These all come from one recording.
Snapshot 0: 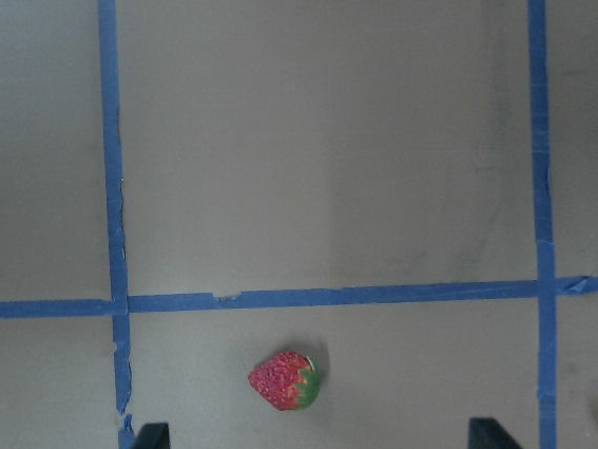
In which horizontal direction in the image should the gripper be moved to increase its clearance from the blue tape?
left

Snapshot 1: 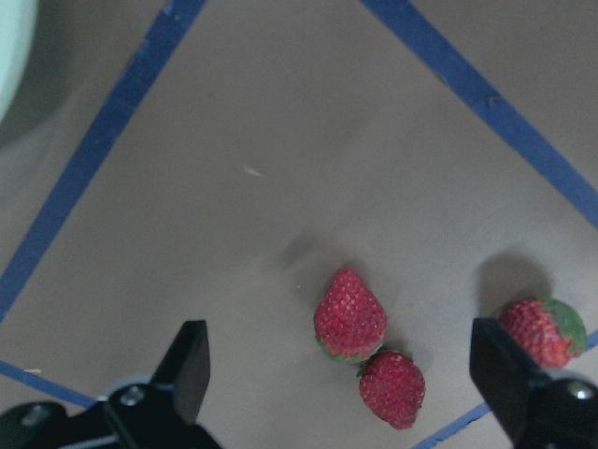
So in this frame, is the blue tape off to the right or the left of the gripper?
left

